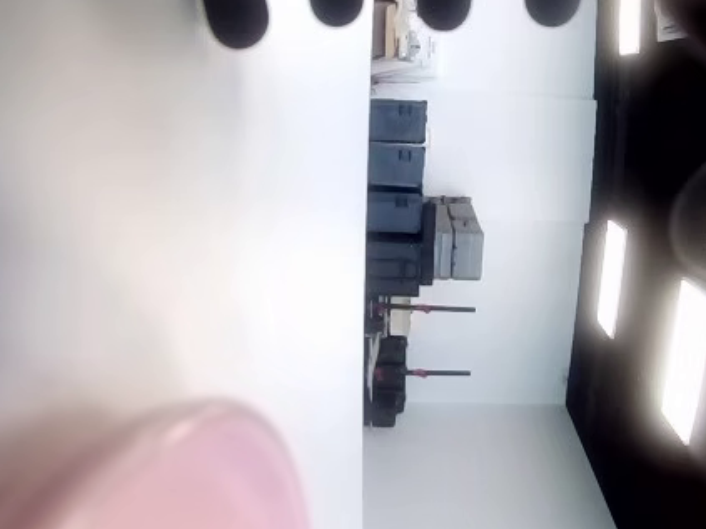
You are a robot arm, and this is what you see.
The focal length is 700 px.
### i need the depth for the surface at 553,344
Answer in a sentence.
By my estimate, the surface at 553,344 is 3.95 meters from the camera.

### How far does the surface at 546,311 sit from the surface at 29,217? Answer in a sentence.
The surface at 546,311 lies at a distance from the surface at 29,217 of about 3.99 meters.

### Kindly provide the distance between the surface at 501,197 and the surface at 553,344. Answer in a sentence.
The segment joining the surface at 501,197 and the surface at 553,344 has a length of 0.93 meters.

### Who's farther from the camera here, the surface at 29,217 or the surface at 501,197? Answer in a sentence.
Between the surface at 29,217 and the surface at 501,197, the greater distance from the camera belongs to the surface at 501,197.

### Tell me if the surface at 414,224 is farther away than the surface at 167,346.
Yes.

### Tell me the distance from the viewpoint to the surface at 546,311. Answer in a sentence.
Seen from the camera, the surface at 546,311 lies at a depth of 3.89 meters.

